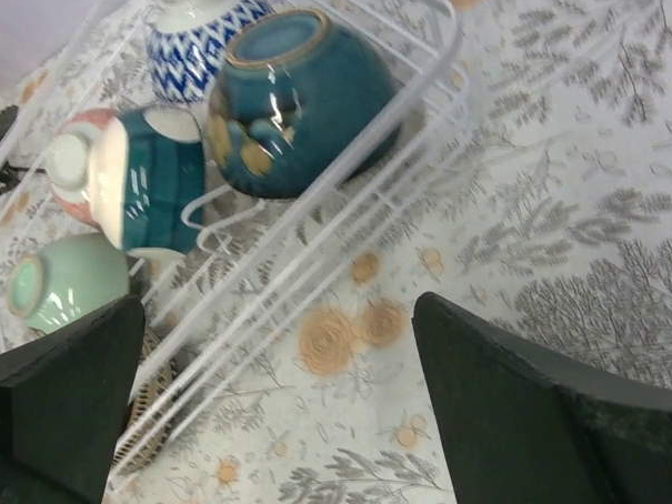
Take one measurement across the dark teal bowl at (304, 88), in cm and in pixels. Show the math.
Physical size ≈ 10.5 cm
Edge pixels: (220, 167), (349, 29)
Size in pixels = √((349 − 220)² + (167 − 29)²) = 189 px
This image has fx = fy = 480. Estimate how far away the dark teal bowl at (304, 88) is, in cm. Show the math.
Depth = focal length × physical size / size in pixels = 480 × 10.5 / 189 = 26.7 cm
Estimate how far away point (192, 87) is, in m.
0.341
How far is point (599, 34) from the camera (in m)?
0.275
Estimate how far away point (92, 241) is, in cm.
42.1
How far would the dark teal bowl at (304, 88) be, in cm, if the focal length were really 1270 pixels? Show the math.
Depth = focal length × physical size / size in pixels = 1270 × 10.5 / 189 = 70.6 cm
